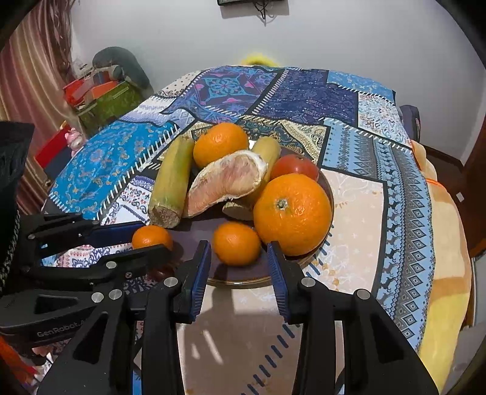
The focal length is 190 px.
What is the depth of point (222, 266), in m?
0.15
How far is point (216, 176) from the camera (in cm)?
17.1
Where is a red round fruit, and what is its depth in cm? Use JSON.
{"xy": [294, 167], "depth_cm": 16.8}
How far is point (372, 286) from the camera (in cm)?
12.5
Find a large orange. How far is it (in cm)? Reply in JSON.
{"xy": [292, 212], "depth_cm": 12.3}
